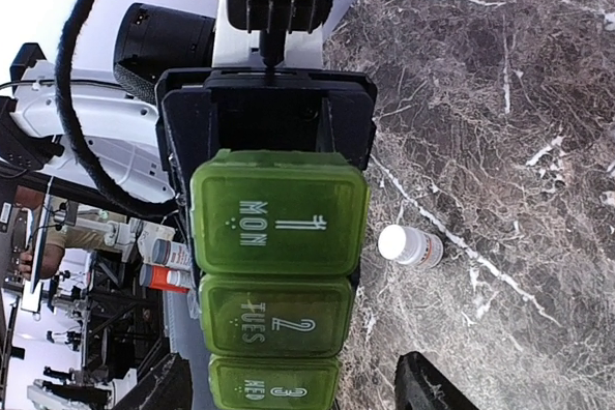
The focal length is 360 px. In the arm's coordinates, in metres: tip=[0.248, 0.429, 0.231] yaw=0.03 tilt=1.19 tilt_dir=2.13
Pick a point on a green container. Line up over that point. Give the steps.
Green container: at (246, 385)
Where the gripper would land: (294, 372)
Error right in the picture ~ -0.012 m
Error up in the picture ~ -0.005 m
Picture right, in the arm's axes = (cos(yaw), sin(yaw)) = (cos(0.03), sin(0.03)) = (1.000, 0.030)
Picture up, in the arm's axes = (-sin(yaw), cos(yaw)) = (-0.030, 1.000)
Move = error right * picture right + error up * picture up = -0.012 * (1.000, 0.030) + (-0.005) * (-0.030, 1.000) = (-0.012, -0.005) m
New position = tip + move = (0.248, 0.429) + (-0.012, -0.005) = (0.236, 0.424) m
Distance to move = sqrt((-0.012)**2 + (-0.005)**2) = 0.013 m
Lined up before moving (within 0.02 m)? 0.013 < 0.02, so yes
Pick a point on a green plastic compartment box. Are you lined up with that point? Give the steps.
Green plastic compartment box: at (274, 212)
Where the gripper would land: (294, 372)
Error right in the picture ~ 0.024 m (measured parallel to the ground, though from here the point appears left of the landing spot)
Error up in the picture ~ 0.036 m
Picture right, in the arm's axes = (cos(yaw), sin(yaw)) = (cos(0.03), sin(0.03)) = (1.000, 0.030)
Picture up, in the arm's axes = (-sin(yaw), cos(yaw)) = (-0.030, 1.000)
Move = error right * picture right + error up * picture up = 0.024 * (1.000, 0.030) + 0.036 * (-0.030, 1.000) = (0.023, 0.037) m
New position = tip + move = (0.248, 0.429) + (0.023, 0.037) = (0.271, 0.466) m
Distance to move = sqrt(0.023**2 + 0.037**2) = 0.044 m
Lined up (within 0.02 m)? 0.044 >= 0.02, so no
